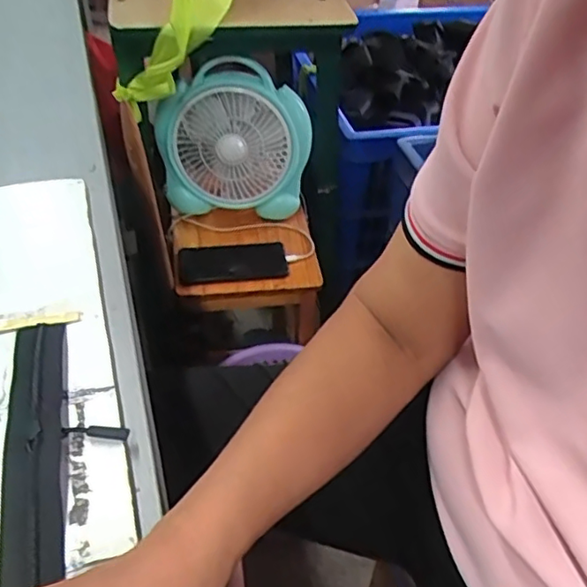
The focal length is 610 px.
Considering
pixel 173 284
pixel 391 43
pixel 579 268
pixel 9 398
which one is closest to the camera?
pixel 579 268

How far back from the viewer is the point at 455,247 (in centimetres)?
32.1

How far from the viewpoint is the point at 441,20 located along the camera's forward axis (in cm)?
159.0

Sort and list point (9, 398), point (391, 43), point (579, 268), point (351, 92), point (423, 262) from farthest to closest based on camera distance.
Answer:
point (391, 43)
point (351, 92)
point (9, 398)
point (423, 262)
point (579, 268)

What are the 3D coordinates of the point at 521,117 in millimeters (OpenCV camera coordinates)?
(94, -72, 249)

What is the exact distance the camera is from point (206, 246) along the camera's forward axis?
977mm

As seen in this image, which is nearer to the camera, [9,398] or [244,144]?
[9,398]

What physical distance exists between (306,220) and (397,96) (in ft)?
1.576

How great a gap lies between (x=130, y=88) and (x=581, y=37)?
758 mm

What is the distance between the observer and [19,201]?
0.545 m

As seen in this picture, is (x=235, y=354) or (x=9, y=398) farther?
(x=235, y=354)

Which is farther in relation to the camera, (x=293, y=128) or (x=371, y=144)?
(x=371, y=144)

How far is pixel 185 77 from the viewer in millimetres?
898

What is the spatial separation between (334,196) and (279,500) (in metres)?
0.843

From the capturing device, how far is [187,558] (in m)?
0.269

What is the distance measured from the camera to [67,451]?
36.1cm

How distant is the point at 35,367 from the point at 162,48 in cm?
57.8

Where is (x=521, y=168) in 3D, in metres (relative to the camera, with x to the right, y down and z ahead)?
(0.097, -0.053, 0.257)

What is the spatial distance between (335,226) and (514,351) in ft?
3.023

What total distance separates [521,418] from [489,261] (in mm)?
80

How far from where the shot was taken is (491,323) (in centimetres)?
30.5

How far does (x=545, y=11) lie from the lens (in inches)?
9.11

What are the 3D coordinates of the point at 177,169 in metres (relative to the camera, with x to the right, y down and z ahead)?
(-0.184, -0.198, 0.984)
